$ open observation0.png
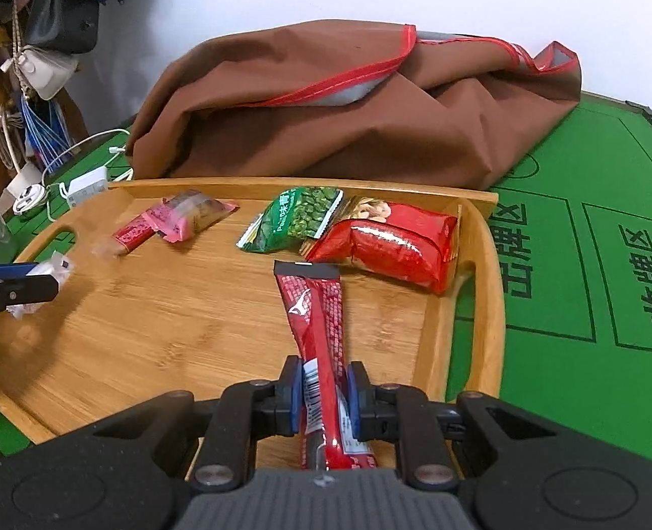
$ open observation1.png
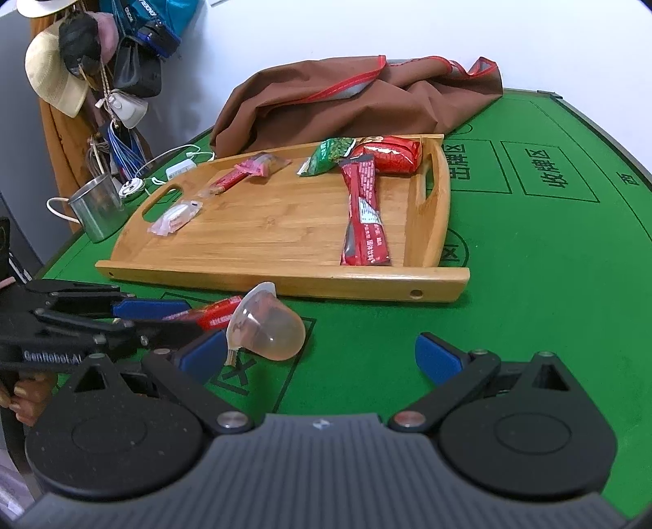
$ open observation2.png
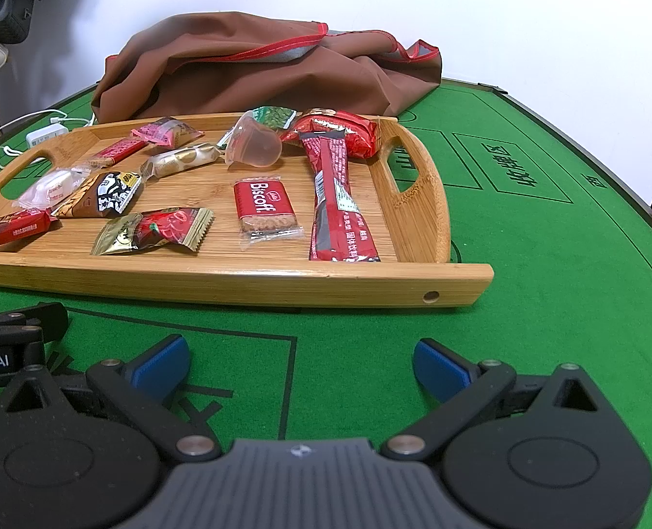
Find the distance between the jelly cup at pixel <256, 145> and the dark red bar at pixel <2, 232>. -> 20.3 cm
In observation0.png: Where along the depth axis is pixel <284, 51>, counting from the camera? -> 30.4 cm
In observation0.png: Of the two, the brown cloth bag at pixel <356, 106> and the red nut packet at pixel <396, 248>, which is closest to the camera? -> The red nut packet
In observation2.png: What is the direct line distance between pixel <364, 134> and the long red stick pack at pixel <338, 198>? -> 10.6 cm
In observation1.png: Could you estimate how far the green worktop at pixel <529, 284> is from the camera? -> 17.8 cm
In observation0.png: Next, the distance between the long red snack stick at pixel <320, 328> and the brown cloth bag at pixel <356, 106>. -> 18.6 cm
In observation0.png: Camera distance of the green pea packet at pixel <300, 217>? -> 23.2 cm
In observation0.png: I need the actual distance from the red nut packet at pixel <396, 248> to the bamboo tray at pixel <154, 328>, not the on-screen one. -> 15.4 cm
